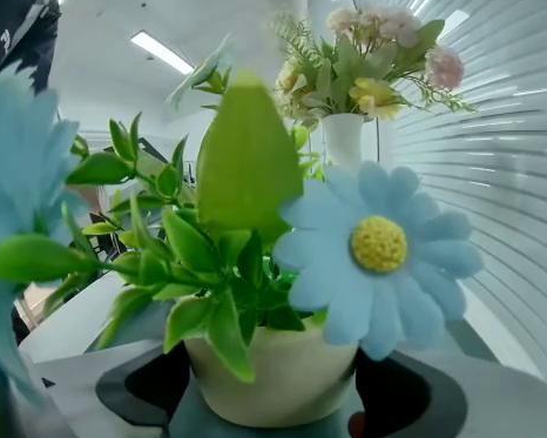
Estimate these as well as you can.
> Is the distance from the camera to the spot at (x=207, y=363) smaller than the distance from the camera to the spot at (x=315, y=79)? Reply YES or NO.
YES
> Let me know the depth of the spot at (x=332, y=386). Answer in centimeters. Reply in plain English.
That's 5.3cm.
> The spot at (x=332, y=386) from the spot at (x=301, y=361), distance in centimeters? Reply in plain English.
Looks like 2.4cm.
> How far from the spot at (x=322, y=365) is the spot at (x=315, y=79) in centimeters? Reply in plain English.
Just about 24.5cm.
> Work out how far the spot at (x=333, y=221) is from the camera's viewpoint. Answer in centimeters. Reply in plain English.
Around 6.3cm.
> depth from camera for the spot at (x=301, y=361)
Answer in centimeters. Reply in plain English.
Roughly 5.2cm.
